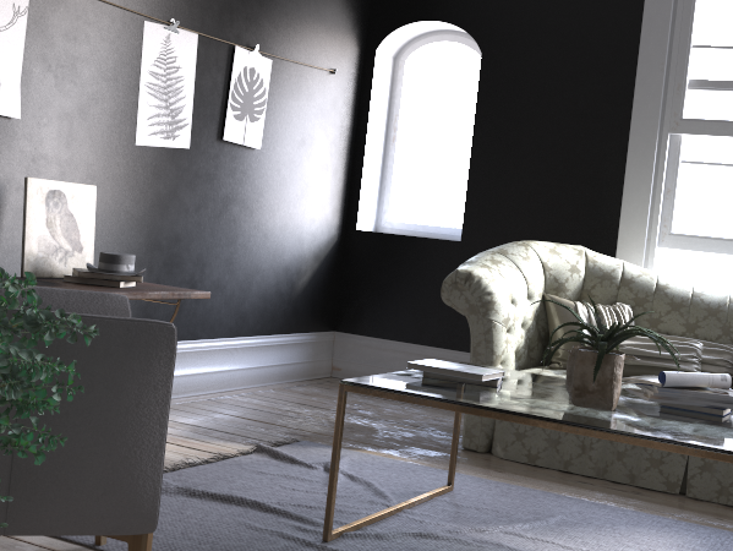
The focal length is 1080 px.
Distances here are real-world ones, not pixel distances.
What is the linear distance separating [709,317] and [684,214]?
3.10 ft

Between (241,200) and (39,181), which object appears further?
(241,200)

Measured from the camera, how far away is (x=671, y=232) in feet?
22.2

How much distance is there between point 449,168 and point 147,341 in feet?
17.7

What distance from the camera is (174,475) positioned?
14.7 feet

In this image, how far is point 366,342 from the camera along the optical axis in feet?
25.6

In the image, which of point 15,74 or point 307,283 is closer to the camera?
point 15,74

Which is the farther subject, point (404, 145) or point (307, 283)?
point (404, 145)

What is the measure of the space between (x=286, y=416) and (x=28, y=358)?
13.2ft

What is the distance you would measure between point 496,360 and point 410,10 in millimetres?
3143

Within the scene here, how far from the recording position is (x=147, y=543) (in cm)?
282

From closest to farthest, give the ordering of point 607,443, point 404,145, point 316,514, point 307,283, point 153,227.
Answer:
point 316,514
point 607,443
point 153,227
point 307,283
point 404,145

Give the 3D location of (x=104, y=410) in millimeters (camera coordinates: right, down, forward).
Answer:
(-646, 333, 2711)

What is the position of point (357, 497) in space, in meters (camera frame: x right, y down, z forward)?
(-0.03, 0.90, 4.42)

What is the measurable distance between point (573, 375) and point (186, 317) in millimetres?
3198

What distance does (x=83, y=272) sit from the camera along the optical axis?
15.8 feet

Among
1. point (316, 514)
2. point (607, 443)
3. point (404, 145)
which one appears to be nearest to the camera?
point (316, 514)

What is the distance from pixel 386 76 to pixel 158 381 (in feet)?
18.3

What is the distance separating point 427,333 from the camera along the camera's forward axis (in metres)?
7.61

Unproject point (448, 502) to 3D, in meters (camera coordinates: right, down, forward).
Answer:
(0.34, 0.93, 4.49)

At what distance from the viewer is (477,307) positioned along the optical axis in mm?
5652

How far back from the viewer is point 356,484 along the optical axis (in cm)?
465

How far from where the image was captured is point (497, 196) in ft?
24.2
